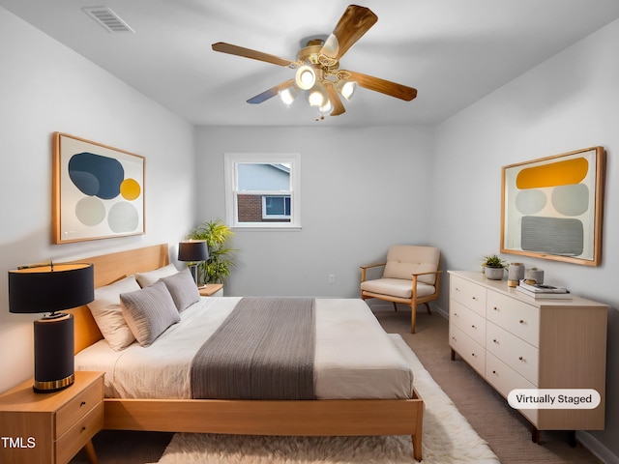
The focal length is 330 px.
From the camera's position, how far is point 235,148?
4805mm

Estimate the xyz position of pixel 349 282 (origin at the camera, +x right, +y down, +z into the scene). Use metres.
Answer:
(0.59, 0.75, 4.91)

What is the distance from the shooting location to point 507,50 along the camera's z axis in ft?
8.23

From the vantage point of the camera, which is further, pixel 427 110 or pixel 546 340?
pixel 427 110

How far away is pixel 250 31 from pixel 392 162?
10.1ft

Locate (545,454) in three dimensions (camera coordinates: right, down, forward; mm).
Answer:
(1441, 1364, 2045)

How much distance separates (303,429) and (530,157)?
9.12 ft

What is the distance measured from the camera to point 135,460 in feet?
6.55

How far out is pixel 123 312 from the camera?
2285mm

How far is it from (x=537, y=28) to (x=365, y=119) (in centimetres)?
233

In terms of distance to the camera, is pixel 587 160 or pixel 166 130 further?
pixel 166 130

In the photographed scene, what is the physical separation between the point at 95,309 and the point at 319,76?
2.26 meters

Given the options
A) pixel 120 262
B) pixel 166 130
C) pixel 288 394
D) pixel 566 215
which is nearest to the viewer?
pixel 288 394

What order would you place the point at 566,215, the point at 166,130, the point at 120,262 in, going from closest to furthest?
the point at 566,215 → the point at 120,262 → the point at 166,130

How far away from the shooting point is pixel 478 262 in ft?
12.1

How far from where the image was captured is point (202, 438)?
2.12m

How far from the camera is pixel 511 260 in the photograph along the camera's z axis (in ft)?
10.2

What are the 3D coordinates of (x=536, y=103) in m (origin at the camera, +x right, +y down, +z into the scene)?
(1.88, -1.06, 2.77)

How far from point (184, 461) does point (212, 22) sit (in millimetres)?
2684

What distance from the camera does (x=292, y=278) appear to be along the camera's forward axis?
4.91 metres

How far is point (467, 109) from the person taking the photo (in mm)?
3906

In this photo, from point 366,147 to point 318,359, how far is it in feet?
11.5
